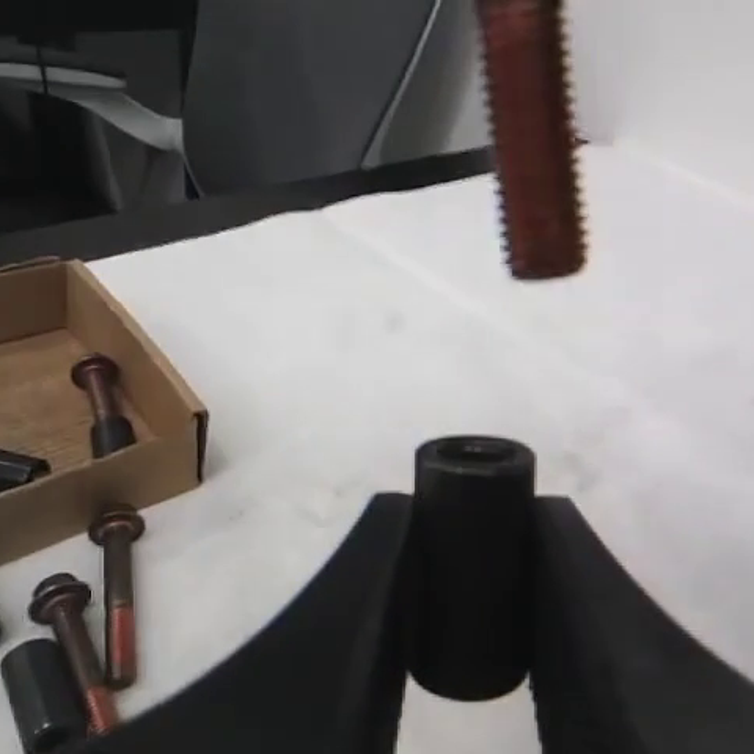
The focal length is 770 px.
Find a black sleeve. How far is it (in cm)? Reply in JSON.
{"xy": [473, 589], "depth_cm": 10.2}
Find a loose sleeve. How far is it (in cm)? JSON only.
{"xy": [38, 695], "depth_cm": 24.4}
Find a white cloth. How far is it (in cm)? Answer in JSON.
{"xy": [745, 409], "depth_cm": 46.0}
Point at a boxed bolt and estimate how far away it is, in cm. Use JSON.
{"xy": [98, 395], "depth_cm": 36.7}
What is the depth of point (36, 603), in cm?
27.2
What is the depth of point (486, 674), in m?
0.104
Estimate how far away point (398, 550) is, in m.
0.096
